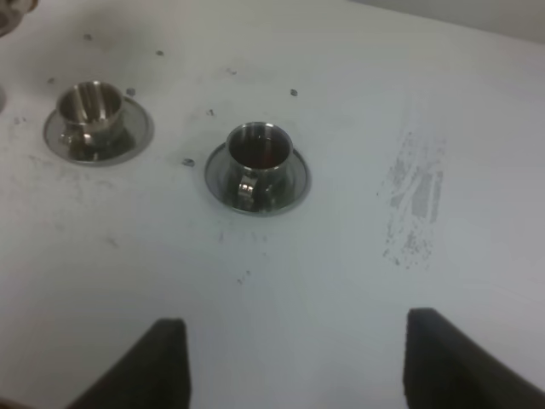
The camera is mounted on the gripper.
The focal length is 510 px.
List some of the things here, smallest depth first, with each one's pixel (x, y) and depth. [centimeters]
metal saucer: [220, 181]; 45.4 cm
metal cup: [260, 152]; 46.5 cm
metal cup: [91, 112]; 48.2 cm
metal saucer: [137, 135]; 49.1 cm

